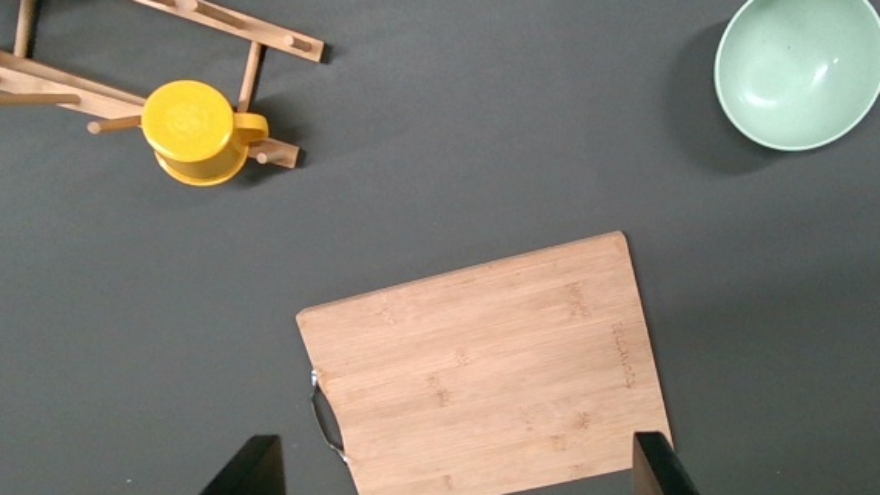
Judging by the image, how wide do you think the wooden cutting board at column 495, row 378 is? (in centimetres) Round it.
33 centimetres.
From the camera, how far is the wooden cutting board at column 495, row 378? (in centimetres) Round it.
59 centimetres.
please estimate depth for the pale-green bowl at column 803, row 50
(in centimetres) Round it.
51 centimetres.
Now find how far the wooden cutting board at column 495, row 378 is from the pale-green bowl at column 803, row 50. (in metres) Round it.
0.41 metres.
